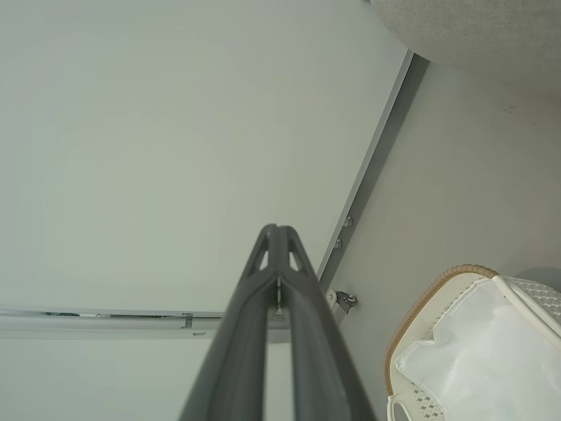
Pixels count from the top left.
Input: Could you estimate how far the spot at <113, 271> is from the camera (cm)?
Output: 84.6 cm
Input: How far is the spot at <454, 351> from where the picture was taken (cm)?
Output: 47.4 cm
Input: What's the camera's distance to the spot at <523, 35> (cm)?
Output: 23.4 cm
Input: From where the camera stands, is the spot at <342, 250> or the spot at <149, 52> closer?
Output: the spot at <149, 52>
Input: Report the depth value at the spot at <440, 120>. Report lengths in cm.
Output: 69.0 cm
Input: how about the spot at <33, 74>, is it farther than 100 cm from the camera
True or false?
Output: false
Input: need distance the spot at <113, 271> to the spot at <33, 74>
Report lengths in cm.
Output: 54.3 cm
